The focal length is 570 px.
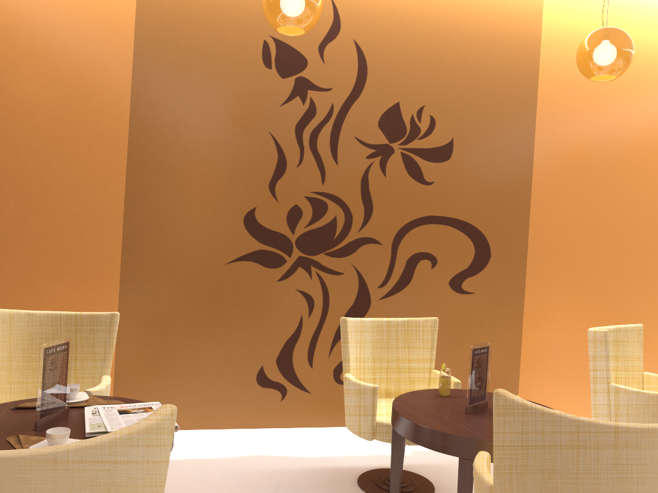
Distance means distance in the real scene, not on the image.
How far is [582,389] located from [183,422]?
3232 millimetres

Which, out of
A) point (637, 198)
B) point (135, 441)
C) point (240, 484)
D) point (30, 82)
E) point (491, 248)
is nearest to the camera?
point (135, 441)

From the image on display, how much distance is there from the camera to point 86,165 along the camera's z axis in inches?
150

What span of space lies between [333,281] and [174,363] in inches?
49.9

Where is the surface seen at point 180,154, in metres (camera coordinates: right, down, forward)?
(-1.03, -0.64, 3.94)

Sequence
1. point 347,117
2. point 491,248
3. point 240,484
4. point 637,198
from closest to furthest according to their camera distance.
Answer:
point 240,484
point 347,117
point 491,248
point 637,198

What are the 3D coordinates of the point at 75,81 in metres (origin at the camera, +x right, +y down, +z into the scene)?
(-1.68, -1.09, 3.77)

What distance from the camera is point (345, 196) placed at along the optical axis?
13.9 feet

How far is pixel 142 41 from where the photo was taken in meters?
3.87

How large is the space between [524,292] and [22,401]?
11.9 feet

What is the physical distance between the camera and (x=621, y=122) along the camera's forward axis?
4.79m

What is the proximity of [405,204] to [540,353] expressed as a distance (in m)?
1.69

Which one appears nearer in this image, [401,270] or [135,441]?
[135,441]

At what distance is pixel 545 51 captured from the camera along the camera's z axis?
4.61 m

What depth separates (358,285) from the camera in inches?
168

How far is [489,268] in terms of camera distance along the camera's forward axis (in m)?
4.53

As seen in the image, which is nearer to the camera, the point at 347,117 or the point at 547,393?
the point at 347,117

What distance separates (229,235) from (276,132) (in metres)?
0.82

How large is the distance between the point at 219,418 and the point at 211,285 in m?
0.95

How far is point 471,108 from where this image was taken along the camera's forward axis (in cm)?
446

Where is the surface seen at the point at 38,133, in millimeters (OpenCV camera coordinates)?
(-1901, -737, 3725)

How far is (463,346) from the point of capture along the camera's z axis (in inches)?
177

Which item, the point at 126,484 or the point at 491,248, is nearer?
the point at 126,484
